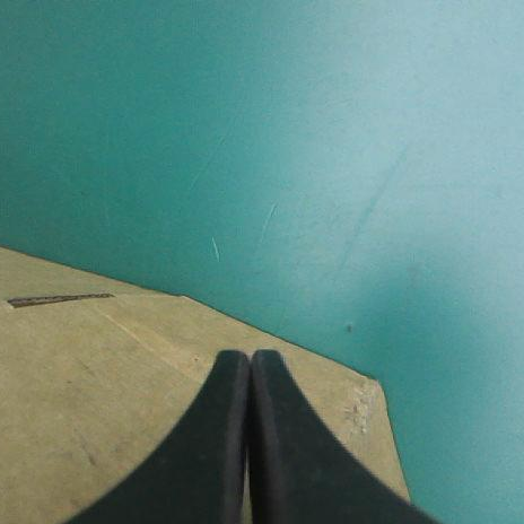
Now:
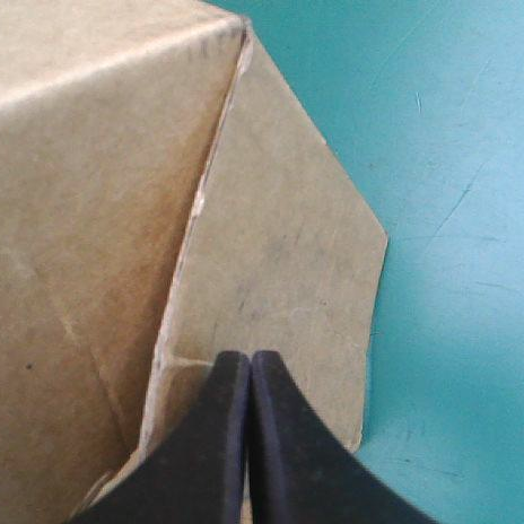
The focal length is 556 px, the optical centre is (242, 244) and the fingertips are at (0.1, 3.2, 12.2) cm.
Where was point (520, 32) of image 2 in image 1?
[297, 174]
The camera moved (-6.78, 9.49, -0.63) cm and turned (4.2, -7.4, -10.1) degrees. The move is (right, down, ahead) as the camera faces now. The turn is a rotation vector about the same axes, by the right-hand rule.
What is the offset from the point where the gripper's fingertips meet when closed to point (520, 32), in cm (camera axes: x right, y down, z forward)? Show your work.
Match in image 1: (297, 174)
Lens distortion: small
Without the rotation = (297, 174) rotated by (-4.2, 7.4, 10.1) degrees = (378, 231)
Parallax in y = 231 − 32 = 199 px
Pixels from centre = 231 − 244 = -13 px
Depth = (focal length × move down − pixels from centre × move ahead) / parallax = (556 × 9.49 − (-13) × (-0.63)) / 199 = (5276.44 − 8.19) / 199 = 5268.25 / 199 = 26.5 cm
Right of the camera ≈ 13.0 cm
Down from the camera ≈ -10.0 cm
From the fingertips = (right, down, depth) − fingertips = (13.0, -10.0, 26.5) − (0.1, 3.2, 12.2) = (12.9, -13.2, 14.3) cm
Would the fingertips close on that exact spot? no
